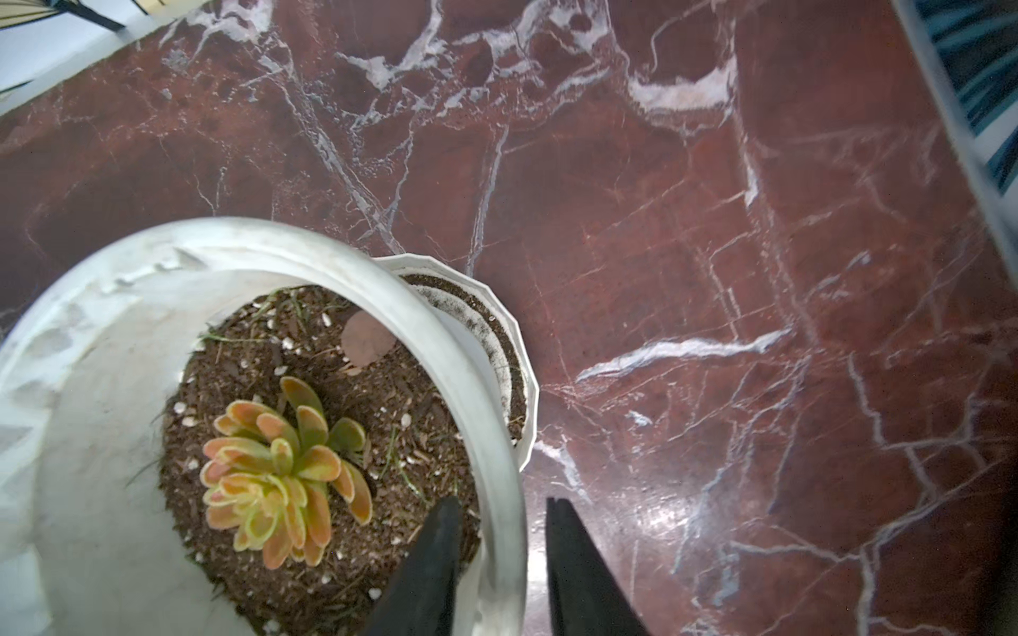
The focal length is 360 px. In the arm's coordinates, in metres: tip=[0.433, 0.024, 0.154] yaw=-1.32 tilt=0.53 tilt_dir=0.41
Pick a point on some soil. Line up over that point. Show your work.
Soil: at (385, 418)
Where the gripper would land: (502, 516)
Gap right in the picture ≈ -0.048 m
Gap up in the picture ≈ 0.015 m
Picture right, in the arm's axes = (cos(yaw), sin(yaw)) = (cos(-1.32), sin(-1.32)) = (0.248, -0.969)
Picture up, in the arm's axes = (-sin(yaw), cos(yaw)) = (0.969, 0.248)
Move = gap right * picture right + gap up * picture up = -0.048 * (0.248, -0.969) + 0.015 * (0.969, 0.248) = (0.003, 0.050) m
New position = tip + move = (0.433, 0.024) + (0.003, 0.050) = (0.436, 0.074) m
Length of the move = sqrt(0.003^2 + 0.050^2) = 0.050 m
Already lined up (within 0.02 m)? 0.050 >= 0.02, so no
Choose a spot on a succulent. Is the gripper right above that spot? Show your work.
Succulent: at (280, 468)
Where the gripper would land: (502, 516)
Gap right in the picture ≈ -0.076 m
Gap up in the picture ≈ 0.003 m
Picture right, in the arm's axes = (cos(yaw), sin(yaw)) = (cos(-1.32), sin(-1.32)) = (0.248, -0.969)
Picture up, in the arm's axes = (-sin(yaw), cos(yaw)) = (0.969, 0.248)
Move = gap right * picture right + gap up * picture up = -0.076 * (0.248, -0.969) + 0.003 * (0.969, 0.248) = (-0.016, 0.074) m
New position = tip + move = (0.433, 0.024) + (-0.016, 0.074) = (0.417, 0.098) m
Length of the move = sqrt((-0.016)^2 + 0.074^2) = 0.076 m
Lined up (within 0.02 m)? 0.076 >= 0.02, so no
